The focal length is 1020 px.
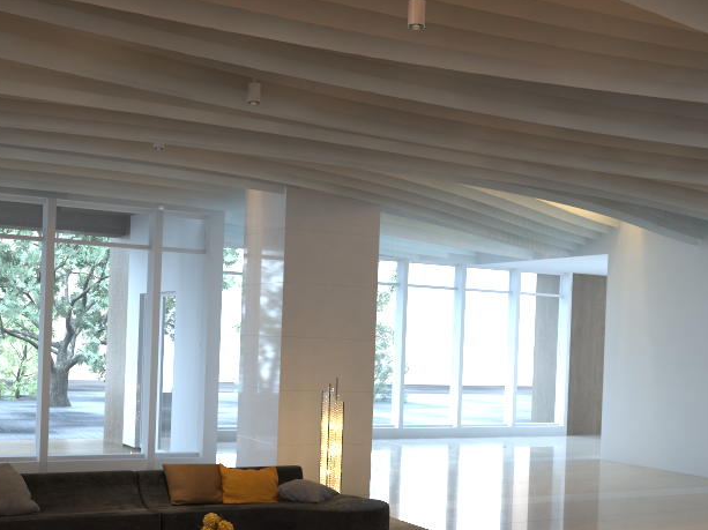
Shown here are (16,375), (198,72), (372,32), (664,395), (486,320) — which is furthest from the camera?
(486,320)

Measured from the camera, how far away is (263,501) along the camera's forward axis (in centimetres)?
938

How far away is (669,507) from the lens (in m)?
11.9

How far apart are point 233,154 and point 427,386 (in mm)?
10873

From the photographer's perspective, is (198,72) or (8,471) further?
(8,471)

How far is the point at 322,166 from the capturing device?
11110mm

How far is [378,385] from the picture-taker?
19.8 meters

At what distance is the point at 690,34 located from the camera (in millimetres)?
6482

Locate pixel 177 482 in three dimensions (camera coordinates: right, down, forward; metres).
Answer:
(-1.61, 1.97, 9.24)

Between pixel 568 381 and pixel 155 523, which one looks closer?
pixel 155 523

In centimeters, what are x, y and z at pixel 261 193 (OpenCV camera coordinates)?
(-111, -86, 1255)

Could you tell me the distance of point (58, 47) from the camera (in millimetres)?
6516

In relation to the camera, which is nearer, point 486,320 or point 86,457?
point 86,457

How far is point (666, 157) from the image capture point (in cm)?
955

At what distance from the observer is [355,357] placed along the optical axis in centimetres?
1222

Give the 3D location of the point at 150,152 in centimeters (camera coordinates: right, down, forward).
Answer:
(-194, -106, 999)

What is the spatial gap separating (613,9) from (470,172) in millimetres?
4015

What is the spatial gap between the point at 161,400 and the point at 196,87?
7.42 metres

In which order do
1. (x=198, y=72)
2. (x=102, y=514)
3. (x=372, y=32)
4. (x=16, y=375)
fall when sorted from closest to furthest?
(x=372, y=32)
(x=198, y=72)
(x=102, y=514)
(x=16, y=375)

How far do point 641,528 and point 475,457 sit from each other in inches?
249

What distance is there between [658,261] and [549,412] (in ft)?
20.9

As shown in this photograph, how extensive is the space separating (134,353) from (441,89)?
7.82 meters

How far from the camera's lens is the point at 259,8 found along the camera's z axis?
5617mm
